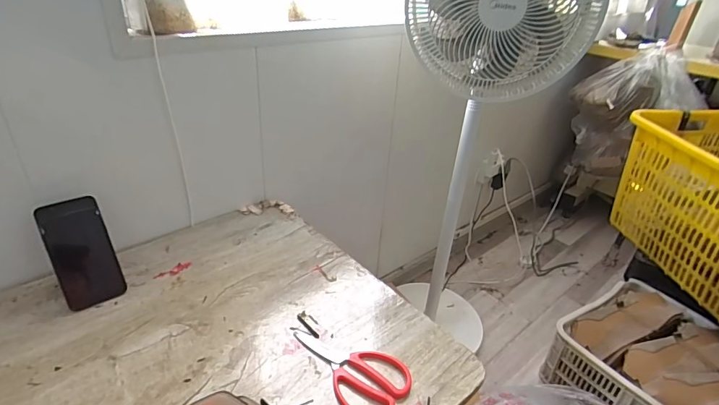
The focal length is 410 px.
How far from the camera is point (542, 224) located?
6.582 feet

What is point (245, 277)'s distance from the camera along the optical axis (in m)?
0.742

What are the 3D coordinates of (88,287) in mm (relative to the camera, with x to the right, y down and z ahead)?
(-434, 136, 664)

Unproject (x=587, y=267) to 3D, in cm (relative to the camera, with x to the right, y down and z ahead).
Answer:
(95.7, 27.1, 173.5)

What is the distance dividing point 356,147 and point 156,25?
62.4 cm

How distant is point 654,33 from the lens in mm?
2217

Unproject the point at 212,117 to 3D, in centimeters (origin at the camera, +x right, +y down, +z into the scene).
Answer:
(-29.0, -16.7, 81.5)

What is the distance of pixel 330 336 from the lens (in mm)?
639

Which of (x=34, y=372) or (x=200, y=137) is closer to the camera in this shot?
(x=34, y=372)

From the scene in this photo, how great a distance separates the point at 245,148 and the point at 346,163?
1.286 feet

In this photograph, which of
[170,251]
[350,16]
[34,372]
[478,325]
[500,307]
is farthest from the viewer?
[500,307]

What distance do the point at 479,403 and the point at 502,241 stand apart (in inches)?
42.81

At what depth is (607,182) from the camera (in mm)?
1966

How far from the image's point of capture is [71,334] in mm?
612

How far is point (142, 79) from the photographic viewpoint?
69.1 centimetres

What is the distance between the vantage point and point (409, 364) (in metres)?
0.605

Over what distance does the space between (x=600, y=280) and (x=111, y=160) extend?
1772mm

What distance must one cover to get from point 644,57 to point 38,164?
1.998 meters

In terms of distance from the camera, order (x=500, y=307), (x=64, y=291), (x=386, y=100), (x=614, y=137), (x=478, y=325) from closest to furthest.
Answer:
1. (x=64, y=291)
2. (x=386, y=100)
3. (x=478, y=325)
4. (x=500, y=307)
5. (x=614, y=137)

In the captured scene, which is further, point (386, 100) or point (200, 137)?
point (386, 100)

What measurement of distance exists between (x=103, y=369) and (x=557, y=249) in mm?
1772

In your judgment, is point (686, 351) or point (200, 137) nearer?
point (200, 137)

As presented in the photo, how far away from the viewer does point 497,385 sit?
1229 millimetres
